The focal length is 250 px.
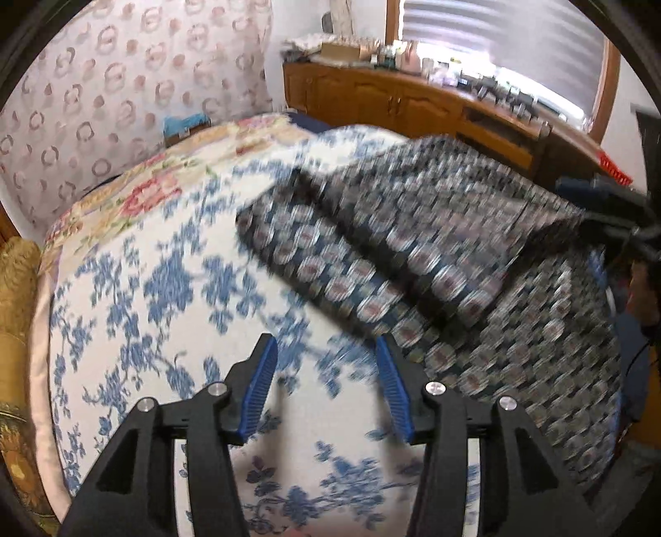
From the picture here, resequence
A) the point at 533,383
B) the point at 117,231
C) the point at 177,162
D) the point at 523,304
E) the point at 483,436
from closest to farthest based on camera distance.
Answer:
the point at 483,436, the point at 533,383, the point at 523,304, the point at 117,231, the point at 177,162

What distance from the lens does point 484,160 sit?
236 millimetres

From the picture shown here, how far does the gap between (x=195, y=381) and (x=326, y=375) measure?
8.5 cm

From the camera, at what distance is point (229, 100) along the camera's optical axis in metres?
1.49

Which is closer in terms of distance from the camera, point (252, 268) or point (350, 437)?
point (350, 437)

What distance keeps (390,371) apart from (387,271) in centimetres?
7.8

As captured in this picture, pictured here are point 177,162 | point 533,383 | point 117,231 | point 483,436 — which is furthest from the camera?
point 177,162

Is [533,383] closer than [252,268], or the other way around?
[533,383]

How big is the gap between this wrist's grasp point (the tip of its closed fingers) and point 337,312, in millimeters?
33

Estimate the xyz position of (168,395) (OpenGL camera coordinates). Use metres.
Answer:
(-0.104, -0.078, -0.129)

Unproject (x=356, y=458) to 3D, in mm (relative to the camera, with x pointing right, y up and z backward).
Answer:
(15, -100, -112)

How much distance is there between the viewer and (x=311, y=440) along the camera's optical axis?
0.12 m

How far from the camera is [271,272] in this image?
0.19 m

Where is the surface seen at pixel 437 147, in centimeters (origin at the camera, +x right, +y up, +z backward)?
(12.7, 14.9, -24.9)

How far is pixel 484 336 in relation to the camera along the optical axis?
0.14 m

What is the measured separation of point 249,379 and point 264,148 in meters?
1.02

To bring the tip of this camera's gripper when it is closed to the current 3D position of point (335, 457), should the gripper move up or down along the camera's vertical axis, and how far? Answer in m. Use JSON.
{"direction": "down", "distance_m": 0.064}

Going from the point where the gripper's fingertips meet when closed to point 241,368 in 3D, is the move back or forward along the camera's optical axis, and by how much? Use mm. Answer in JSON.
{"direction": "back", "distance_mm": 36}

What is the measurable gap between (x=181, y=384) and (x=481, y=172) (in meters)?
0.34

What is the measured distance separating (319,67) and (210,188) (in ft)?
5.74

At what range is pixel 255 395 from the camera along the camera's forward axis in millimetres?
84

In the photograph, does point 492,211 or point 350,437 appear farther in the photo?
point 492,211

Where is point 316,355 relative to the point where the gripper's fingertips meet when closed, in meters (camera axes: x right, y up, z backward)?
(-0.007, -0.014, -0.020)

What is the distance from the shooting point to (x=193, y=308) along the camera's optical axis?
0.17 meters

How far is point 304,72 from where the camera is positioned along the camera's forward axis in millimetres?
1473

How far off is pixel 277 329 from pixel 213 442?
0.11 metres

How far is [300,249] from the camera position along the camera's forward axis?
0.18m
